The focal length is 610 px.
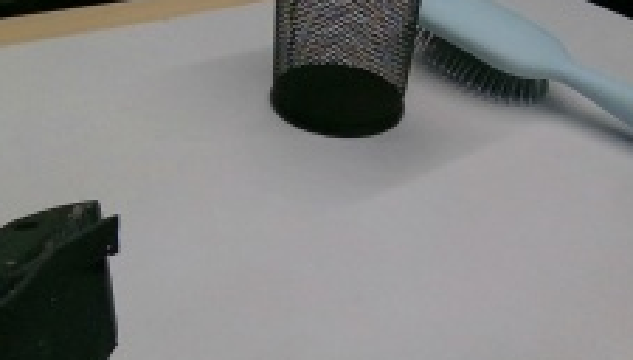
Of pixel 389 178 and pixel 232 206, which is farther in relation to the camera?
pixel 389 178

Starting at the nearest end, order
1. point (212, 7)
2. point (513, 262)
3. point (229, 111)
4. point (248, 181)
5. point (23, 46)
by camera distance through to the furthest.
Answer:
point (513, 262), point (248, 181), point (229, 111), point (23, 46), point (212, 7)

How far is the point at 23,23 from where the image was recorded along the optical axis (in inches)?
19.53

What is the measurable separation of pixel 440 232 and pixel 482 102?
15.0cm

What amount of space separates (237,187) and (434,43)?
223 mm

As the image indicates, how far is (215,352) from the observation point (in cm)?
22.4

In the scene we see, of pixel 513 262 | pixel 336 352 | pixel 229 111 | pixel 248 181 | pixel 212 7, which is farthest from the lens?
pixel 212 7

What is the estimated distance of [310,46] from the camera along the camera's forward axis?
1.080 feet

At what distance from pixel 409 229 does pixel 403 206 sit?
0.060 ft

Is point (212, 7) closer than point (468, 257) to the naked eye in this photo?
No

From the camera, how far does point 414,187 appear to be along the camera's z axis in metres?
0.320

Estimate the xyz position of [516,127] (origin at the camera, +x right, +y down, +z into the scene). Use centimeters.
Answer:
(12.8, -3.3, 38.3)

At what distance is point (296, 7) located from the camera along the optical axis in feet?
1.061

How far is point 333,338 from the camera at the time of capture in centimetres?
23.2

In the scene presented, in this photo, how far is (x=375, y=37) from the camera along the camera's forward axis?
0.324 metres

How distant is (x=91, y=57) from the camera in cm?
41.1

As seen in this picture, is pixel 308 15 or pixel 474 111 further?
pixel 474 111

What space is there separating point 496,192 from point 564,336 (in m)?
0.101

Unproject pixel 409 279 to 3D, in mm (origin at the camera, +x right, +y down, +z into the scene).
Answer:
(41, 44, 262)

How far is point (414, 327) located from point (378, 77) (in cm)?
15.2

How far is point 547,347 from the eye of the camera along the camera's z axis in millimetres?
235

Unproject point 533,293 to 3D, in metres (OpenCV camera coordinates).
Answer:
(0.096, 0.050, 0.260)

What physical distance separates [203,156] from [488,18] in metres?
0.214
